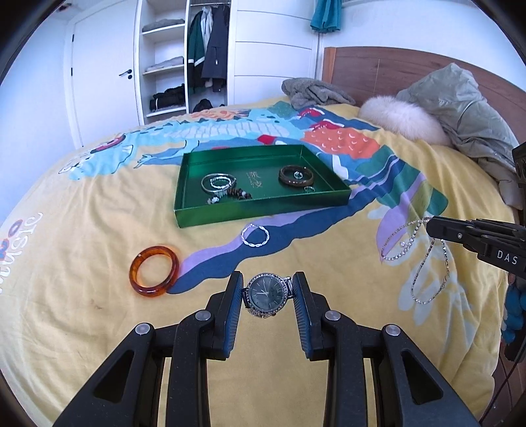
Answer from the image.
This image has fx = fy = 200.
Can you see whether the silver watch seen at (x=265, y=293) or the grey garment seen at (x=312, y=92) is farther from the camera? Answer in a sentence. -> Of the silver watch seen at (x=265, y=293) and the grey garment seen at (x=312, y=92), the one sitting further away is the grey garment.
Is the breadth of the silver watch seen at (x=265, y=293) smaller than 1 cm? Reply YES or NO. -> NO
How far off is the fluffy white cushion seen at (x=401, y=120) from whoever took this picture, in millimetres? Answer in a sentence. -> The depth of the fluffy white cushion seen at (x=401, y=120) is 440 mm.
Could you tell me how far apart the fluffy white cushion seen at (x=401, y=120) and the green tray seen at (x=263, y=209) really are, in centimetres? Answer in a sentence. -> Going straight from the fluffy white cushion seen at (x=401, y=120) to the green tray seen at (x=263, y=209) covers 50 cm.
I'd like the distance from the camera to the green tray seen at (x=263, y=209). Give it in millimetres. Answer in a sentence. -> The distance between the lens and the green tray seen at (x=263, y=209) is 313 mm.
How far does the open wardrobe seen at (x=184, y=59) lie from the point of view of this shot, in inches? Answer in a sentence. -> The open wardrobe seen at (x=184, y=59) lies at roughly 43 in from the camera.
